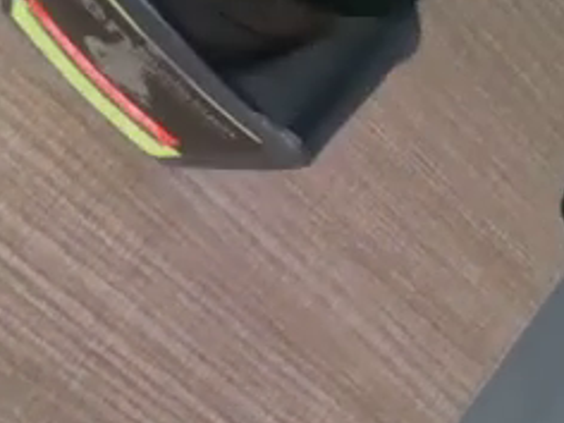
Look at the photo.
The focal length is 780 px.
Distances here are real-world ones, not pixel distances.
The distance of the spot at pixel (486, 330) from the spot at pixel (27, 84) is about 16.3 centimeters.
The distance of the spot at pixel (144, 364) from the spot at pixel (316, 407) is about 5.7 centimeters.
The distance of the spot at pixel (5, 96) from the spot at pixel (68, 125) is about 1.7 centimeters.
